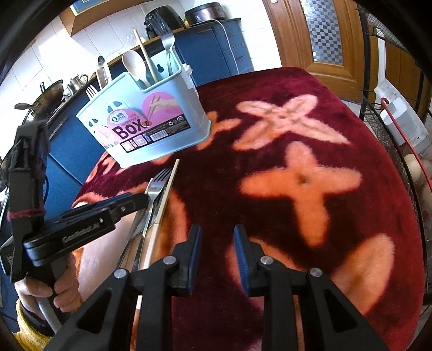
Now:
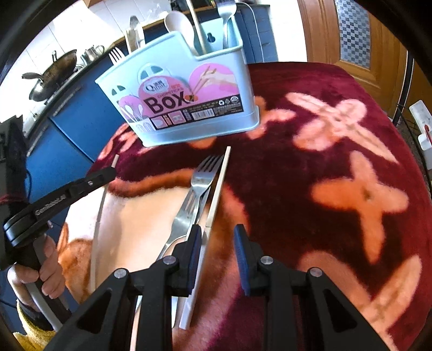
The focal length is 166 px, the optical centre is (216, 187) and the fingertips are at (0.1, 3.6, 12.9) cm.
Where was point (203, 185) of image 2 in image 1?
[155, 192]
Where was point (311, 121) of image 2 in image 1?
[254, 124]
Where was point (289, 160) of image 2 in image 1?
[225, 162]
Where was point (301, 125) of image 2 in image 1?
[244, 129]
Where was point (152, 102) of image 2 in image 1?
[119, 130]
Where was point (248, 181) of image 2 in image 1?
[190, 185]
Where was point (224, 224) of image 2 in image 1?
[169, 221]
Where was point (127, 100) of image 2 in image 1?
[101, 130]
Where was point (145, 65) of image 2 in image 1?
[109, 101]
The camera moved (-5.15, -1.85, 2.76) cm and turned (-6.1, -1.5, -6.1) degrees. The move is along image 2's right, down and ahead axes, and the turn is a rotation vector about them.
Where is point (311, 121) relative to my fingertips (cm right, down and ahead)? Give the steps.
Same point in image 1: (254, 124)
Lens distortion: too large to triangulate
Depth ≈ 17.1 cm
Right of the camera ≈ 11.8 cm
Down from the camera ≈ -8.3 cm
From the fingertips = (right, down, depth) - fingertips = (11.8, -8.3, 17.1) - (0.1, 3.6, 12.9) = (11.7, -11.9, 4.2) cm
Between the fingers? no
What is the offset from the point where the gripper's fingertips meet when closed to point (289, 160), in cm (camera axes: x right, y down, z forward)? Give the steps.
Same point in image 1: (225, 162)
Lens distortion: too large to triangulate
Depth ≈ 14.8 cm
Right of the camera ≈ 7.1 cm
Down from the camera ≈ -2.6 cm
From the fingertips = (right, down, depth) - fingertips = (7.1, -2.6, 14.8) - (0.1, 3.6, 12.9) = (7.0, -6.2, 1.9) cm
Between the fingers? no
